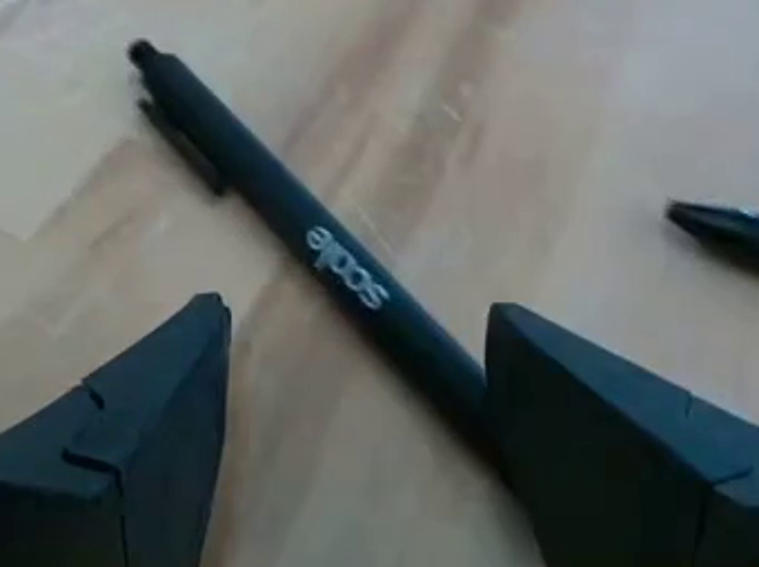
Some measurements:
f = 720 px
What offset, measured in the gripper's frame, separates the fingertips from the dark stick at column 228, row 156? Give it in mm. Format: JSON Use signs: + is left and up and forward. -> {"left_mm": 23, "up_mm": 16, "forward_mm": 44}
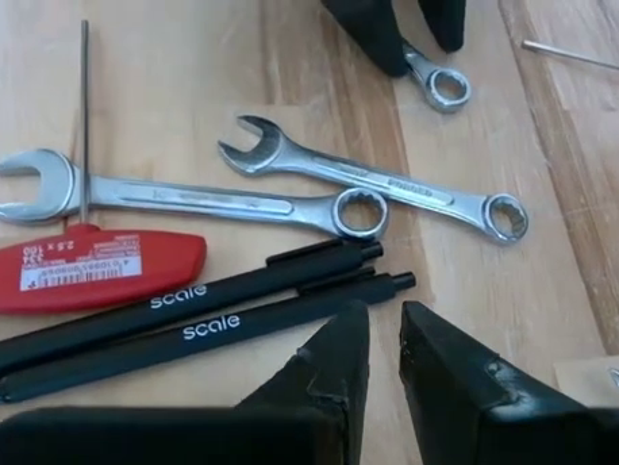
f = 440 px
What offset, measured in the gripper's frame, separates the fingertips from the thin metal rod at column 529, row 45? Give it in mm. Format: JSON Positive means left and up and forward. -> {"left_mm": -86, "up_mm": 73, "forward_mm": 154}
